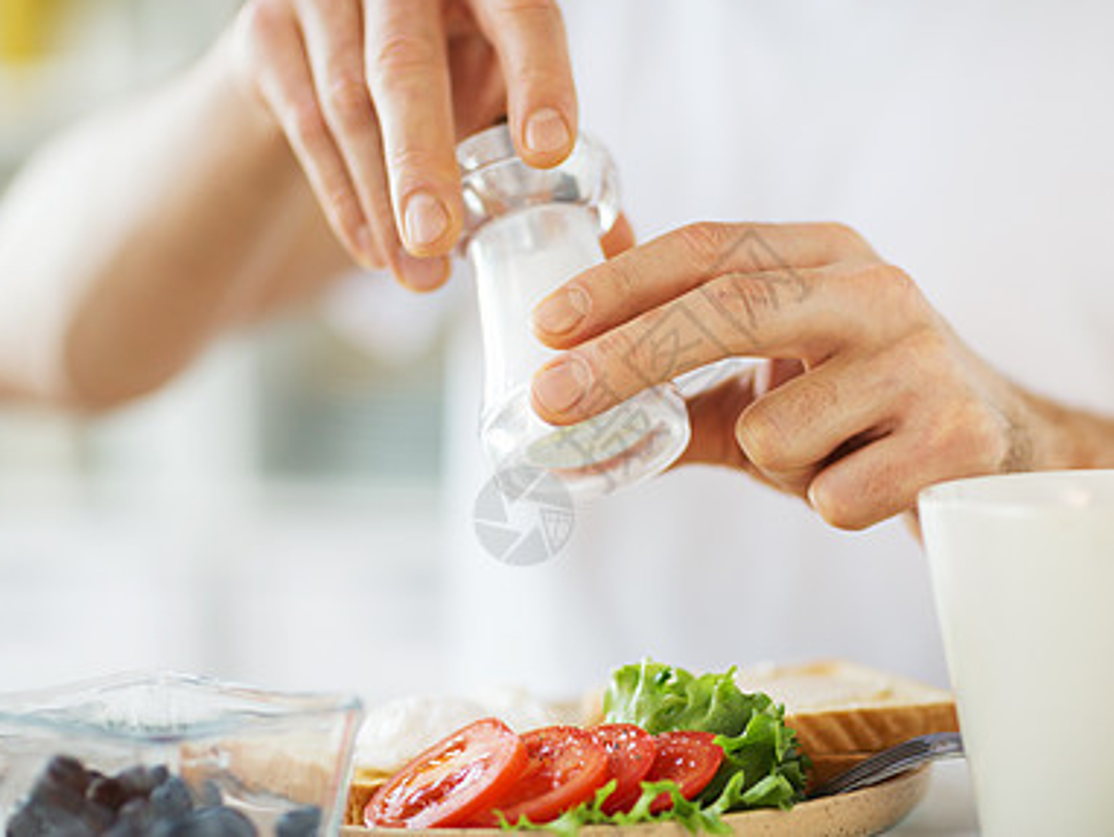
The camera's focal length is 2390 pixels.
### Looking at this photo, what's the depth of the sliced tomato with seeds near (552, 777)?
66.9 centimeters, roughly.

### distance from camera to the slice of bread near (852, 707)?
About 76.7 centimeters.

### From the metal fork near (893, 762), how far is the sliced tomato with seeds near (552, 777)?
That's roughly 10.4 centimeters.

